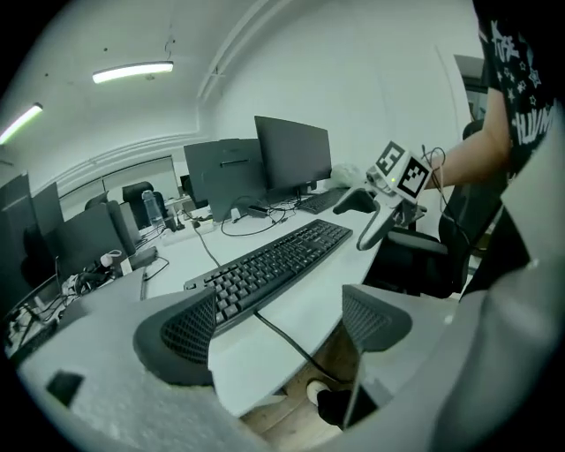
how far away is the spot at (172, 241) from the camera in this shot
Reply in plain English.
The camera is separated from the spot at (172, 241) by 461 mm.
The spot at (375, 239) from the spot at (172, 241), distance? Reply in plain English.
Taking depth into account, the spot at (375, 239) and the spot at (172, 241) are 673 mm apart.
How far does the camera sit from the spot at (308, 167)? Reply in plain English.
Measured from the camera, the spot at (308, 167) is 774 mm away.
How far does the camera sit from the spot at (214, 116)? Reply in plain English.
Looking through the camera, the spot at (214, 116) is about 2359 mm away.
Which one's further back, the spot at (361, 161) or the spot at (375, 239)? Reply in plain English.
Of the spot at (361, 161) and the spot at (375, 239), the one with the larger depth is the spot at (361, 161).
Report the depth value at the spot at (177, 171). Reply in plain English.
Measured from the camera, the spot at (177, 171) is 2454 mm away.
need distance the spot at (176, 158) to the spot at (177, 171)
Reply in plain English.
The spot at (177, 171) lies at a distance from the spot at (176, 158) of about 303 mm.
